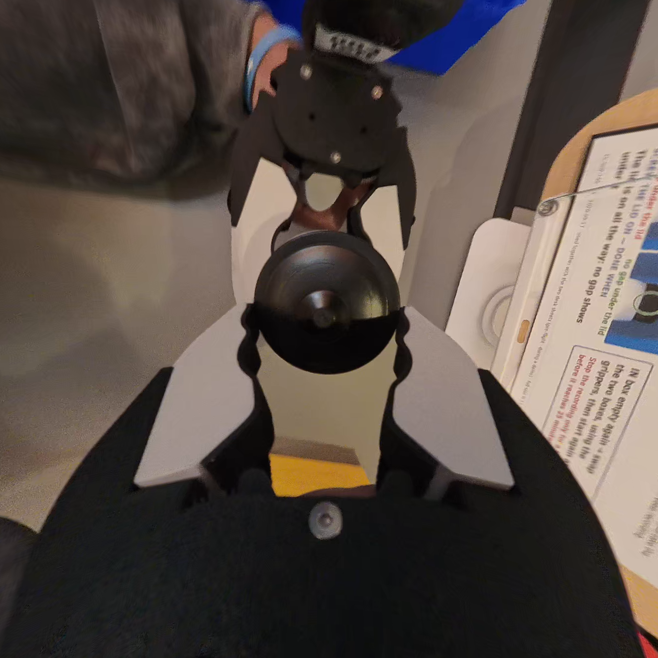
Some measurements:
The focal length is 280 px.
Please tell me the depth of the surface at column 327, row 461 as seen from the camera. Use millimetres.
377mm

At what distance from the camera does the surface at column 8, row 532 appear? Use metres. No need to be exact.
0.18m

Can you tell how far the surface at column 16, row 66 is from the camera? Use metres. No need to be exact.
0.20m

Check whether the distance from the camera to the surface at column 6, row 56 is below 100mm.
nope

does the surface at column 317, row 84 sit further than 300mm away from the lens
nope

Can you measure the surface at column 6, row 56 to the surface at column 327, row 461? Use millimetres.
473mm

